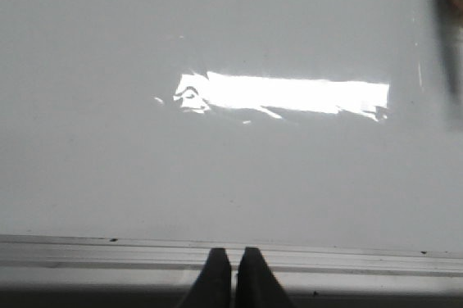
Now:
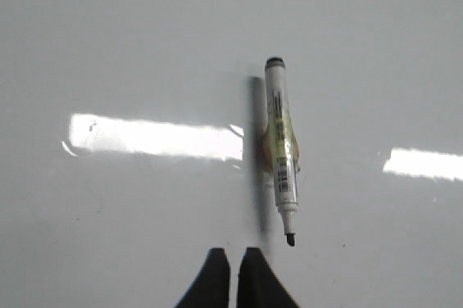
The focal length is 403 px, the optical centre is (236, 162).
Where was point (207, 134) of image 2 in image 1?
out of view
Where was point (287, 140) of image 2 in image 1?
out of view
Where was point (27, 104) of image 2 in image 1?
out of view
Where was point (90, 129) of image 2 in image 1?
out of view
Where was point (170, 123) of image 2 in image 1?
out of view
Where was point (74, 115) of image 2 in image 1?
out of view
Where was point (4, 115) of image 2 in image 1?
out of view
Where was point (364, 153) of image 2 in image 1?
out of view
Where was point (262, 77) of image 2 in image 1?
out of view
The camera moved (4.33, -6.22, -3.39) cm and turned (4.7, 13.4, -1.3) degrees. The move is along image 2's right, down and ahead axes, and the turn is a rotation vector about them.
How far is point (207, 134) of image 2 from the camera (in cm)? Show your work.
Same point in image 1: out of view, so can't triangulate
Estimated depth ≈ 27.3 cm
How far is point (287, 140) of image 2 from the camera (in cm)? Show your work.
Same point in image 1: out of view, so can't triangulate
Estimated depth ≈ 27.3 cm
